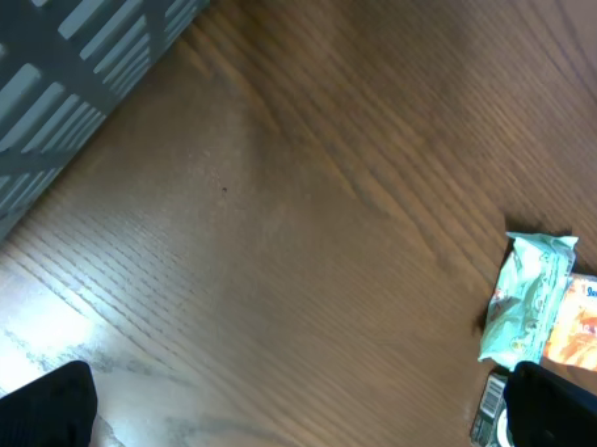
From one end to the other, the teal packet at [532, 287] is roughly 4.3 in.
A string stretched from the orange packet at [592, 302] to the teal packet at [532, 287] would measure 2.5 in.
In this image, the depth of the orange packet at [592, 302] is roughly 13.7 in.
The distance between the lens and the teal packet at [532, 287] is 13.0 in.
